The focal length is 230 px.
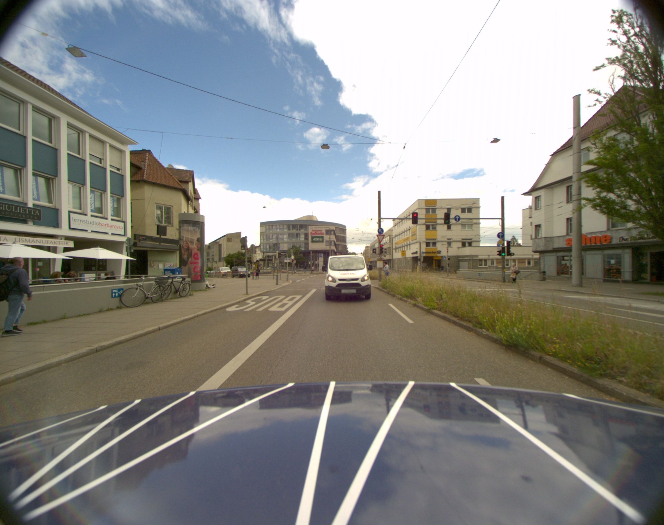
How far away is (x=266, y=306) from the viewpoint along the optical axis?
9.60 m

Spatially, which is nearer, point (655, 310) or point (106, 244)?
point (655, 310)

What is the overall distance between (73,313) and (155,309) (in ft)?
7.04

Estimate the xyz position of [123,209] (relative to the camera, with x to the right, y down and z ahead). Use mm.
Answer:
(-14261, -3772, 15847)

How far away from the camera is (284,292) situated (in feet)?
46.2

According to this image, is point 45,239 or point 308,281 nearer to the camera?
point 45,239

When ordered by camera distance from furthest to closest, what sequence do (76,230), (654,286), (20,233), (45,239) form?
1. (654,286)
2. (76,230)
3. (45,239)
4. (20,233)

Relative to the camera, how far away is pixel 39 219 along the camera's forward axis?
36.9ft

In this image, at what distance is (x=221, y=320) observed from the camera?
729 centimetres

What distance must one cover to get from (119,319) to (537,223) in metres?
33.1

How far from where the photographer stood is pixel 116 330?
19.0ft

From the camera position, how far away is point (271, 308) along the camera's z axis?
921 cm

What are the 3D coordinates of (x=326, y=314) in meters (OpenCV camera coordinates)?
(-0.24, 1.68, 8.00)

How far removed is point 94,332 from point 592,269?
30.9 m

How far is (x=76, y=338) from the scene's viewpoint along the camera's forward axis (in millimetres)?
5139

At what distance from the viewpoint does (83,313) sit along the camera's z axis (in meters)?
6.89

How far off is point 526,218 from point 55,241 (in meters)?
74.8

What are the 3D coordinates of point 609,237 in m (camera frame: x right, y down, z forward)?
(21.86, -2.17, 18.49)

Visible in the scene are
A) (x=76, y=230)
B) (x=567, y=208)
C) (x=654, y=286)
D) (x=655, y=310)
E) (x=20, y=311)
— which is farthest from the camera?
(x=567, y=208)

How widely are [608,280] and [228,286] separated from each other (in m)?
30.5

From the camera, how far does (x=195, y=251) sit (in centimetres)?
1434

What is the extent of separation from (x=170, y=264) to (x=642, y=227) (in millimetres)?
31940

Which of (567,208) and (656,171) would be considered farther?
(567,208)
